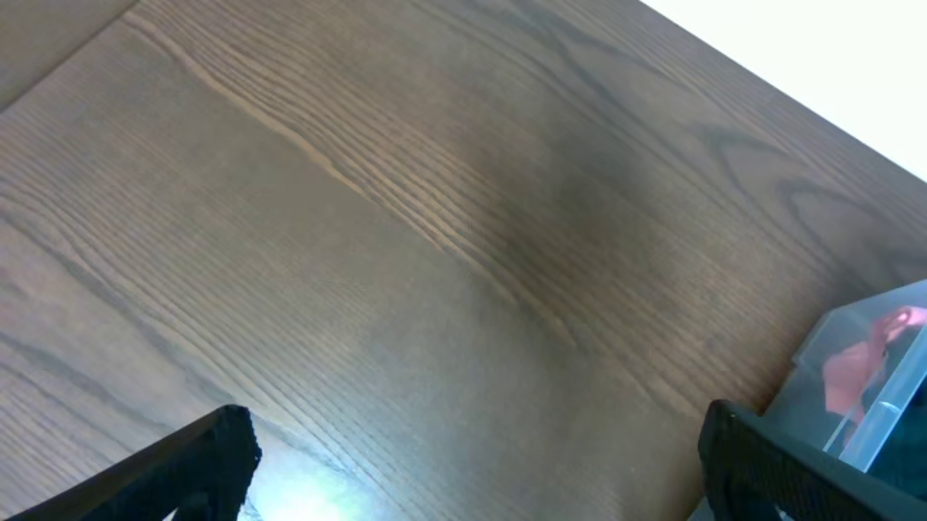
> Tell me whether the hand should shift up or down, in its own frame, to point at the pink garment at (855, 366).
down
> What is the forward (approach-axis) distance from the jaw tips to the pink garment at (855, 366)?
18.5 cm
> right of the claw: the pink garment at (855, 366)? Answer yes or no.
yes
